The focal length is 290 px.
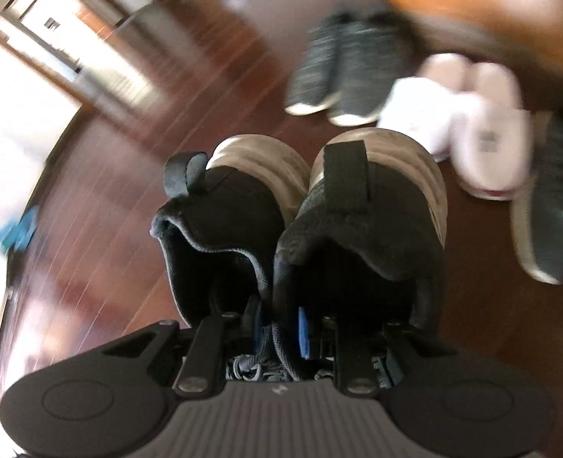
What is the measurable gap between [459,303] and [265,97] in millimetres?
485

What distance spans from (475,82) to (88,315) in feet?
2.865

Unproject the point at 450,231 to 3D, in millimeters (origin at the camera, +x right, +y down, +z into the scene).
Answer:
(203, 1, 300)

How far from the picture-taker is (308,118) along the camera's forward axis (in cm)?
45.5

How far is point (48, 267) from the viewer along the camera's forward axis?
731 millimetres

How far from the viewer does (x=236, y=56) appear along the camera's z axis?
2.096 feet

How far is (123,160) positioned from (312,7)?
67.3 cm

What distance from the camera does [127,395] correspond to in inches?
1.88

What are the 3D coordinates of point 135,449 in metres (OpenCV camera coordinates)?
(-0.025, 0.038, 0.034)

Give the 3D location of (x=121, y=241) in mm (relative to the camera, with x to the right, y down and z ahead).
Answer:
(-351, 25, 559)

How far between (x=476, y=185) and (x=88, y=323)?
2.545 ft

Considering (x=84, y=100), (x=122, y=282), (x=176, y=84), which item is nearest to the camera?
(x=122, y=282)

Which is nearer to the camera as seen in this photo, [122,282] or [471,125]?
[471,125]

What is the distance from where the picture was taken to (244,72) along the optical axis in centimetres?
59.1

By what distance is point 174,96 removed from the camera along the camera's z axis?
2.284 feet

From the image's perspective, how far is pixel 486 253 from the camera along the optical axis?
272 mm

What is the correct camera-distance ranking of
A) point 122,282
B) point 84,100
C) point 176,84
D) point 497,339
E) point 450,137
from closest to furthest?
point 497,339, point 450,137, point 122,282, point 176,84, point 84,100

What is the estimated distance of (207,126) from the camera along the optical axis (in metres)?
0.564

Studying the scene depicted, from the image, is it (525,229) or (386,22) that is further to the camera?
(386,22)

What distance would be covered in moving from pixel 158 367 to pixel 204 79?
0.750 metres

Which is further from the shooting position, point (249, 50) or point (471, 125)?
point (249, 50)

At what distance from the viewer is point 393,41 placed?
40.1cm

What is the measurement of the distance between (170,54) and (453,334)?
3.829ft
